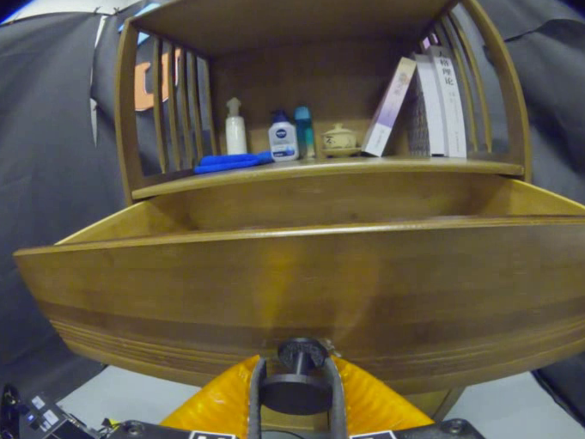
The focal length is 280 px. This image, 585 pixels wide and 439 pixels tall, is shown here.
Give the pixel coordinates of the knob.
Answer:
(299, 355)

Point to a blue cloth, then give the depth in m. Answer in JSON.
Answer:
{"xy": [231, 162], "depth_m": 0.535}

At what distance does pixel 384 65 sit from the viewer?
0.550 meters

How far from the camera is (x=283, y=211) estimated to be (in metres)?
0.424

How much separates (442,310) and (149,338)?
19.5cm

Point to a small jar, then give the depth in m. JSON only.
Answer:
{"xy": [338, 140], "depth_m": 0.550}

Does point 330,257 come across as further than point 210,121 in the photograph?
No

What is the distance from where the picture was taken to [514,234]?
0.350ft

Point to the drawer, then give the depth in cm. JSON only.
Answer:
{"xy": [335, 282], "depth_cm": 12.9}

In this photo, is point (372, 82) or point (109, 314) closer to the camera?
point (109, 314)

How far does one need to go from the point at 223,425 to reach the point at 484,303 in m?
0.149

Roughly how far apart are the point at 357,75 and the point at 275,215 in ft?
1.513

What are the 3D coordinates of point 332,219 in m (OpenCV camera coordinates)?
(0.060, -0.001, 0.418)

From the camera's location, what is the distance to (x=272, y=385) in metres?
0.099

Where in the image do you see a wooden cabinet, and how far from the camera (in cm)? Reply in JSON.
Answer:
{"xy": [327, 67], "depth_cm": 57.6}

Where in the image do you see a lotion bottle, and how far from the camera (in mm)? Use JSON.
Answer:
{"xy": [283, 138], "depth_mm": 605}

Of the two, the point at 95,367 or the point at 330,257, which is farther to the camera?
the point at 95,367

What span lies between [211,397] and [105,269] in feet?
0.389

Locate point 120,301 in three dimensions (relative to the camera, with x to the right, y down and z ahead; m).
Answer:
(-0.120, 0.061, 0.155)

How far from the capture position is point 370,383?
0.324 ft

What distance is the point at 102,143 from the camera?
38.70 inches

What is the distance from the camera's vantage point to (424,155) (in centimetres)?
47.8

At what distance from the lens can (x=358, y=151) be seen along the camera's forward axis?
56.5 centimetres
